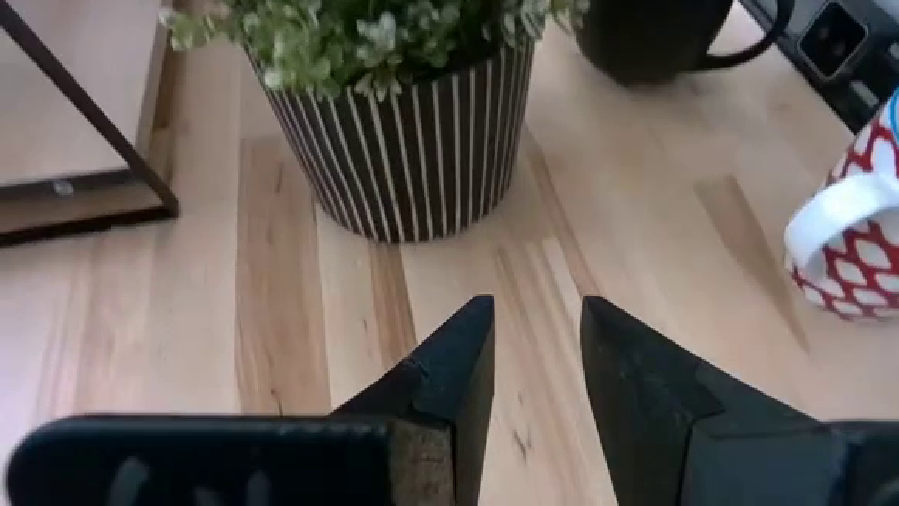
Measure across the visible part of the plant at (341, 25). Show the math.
Real span ≈ 12.2 cm
Edges: (166, 25), (543, 25)
Span in the image = 543 − 166 = 377 px
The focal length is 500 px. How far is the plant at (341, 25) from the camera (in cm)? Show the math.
Depth = focal length × real span ÷ span in the image = 500 × 12.2 ÷ 377 = 16.2 cm
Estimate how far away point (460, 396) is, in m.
0.063
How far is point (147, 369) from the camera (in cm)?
24.0
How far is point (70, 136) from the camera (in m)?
0.258
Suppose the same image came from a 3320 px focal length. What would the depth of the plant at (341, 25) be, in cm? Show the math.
Depth = focal length × real span ÷ span in the image = 3320 × 12.2 ÷ 377 = 107.4 cm
